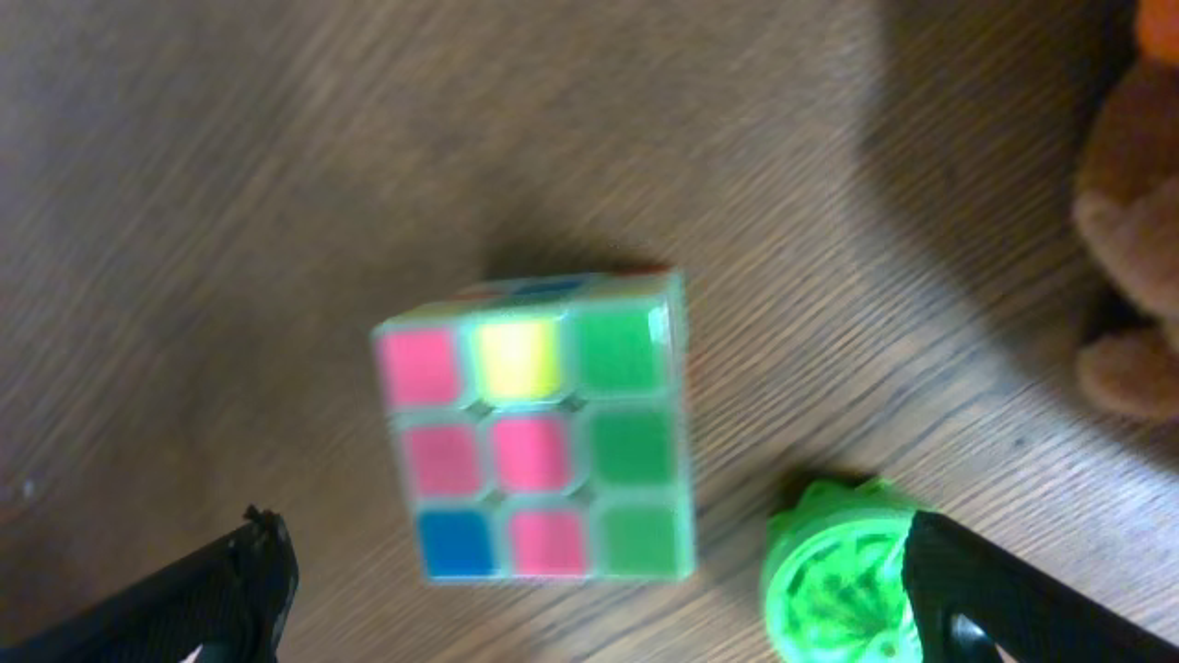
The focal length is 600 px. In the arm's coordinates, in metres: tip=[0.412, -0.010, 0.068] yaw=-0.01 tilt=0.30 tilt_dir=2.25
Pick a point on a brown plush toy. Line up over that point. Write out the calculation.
Brown plush toy: at (1128, 181)
Going straight down, the gripper lands at: (604, 489)
Gap right in the picture: about 0.092 m
Gap up in the picture: about 0.059 m
Picture right, in the arm's axes = (cos(yaw), sin(yaw)) = (cos(-0.01), sin(-0.01)) = (1.000, -0.010)
Picture up, in the arm's axes = (-sin(yaw), cos(yaw)) = (0.010, 1.000)
Move = gap right * picture right + gap up * picture up = 0.092 * (1.000, -0.010) + 0.059 * (0.010, 1.000) = (0.093, 0.058) m
New position = tip + move = (0.412, -0.010) + (0.093, 0.058) = (0.505, 0.048) m
Length of the move = sqrt(0.093^2 + 0.058^2) = 0.110 m
Lined up to begin with (within 0.02 m)? 0.110 >= 0.02, so no
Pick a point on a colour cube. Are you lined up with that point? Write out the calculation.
Colour cube: at (535, 365)
Going straight down, the gripper lands at: (604, 489)
Gap right in the picture: about -0.014 m
Gap up in the picture: about 0.024 m
Picture right, in the arm's axes = (cos(yaw), sin(yaw)) = (cos(-0.01), sin(-0.01)) = (1.000, -0.010)
Picture up, in the arm's axes = (-sin(yaw), cos(yaw)) = (0.010, 1.000)
Move = gap right * picture right + gap up * picture up = -0.014 * (1.000, -0.010) + 0.024 * (0.010, 1.000) = (-0.014, 0.024) m
New position = tip + move = (0.412, -0.010) + (-0.014, 0.024) = (0.398, 0.014) m
Length of the move = sqrt((-0.014)^2 + 0.024^2) = 0.028 m
Lined up (within 0.02 m)? 0.028 >= 0.02, so no
